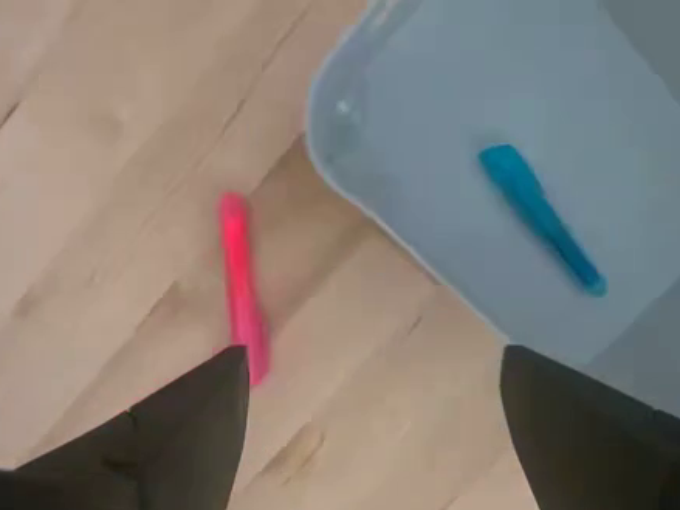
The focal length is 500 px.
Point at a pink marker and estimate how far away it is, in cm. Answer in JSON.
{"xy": [248, 327], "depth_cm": 22.8}
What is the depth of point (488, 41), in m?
0.211
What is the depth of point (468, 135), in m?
0.221
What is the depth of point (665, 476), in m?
0.063
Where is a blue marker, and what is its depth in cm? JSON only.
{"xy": [507, 168], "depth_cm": 21.7}
